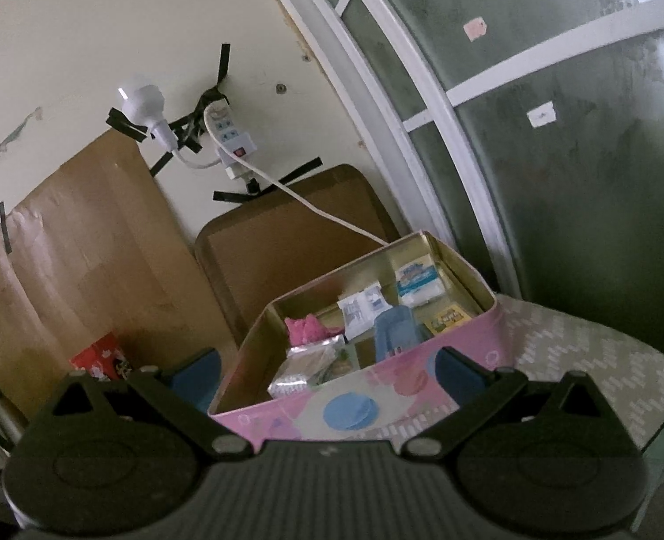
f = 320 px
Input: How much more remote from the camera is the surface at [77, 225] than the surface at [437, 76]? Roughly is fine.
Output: 15 cm
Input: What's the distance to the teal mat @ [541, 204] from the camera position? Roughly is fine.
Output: I can't find the teal mat in this picture.
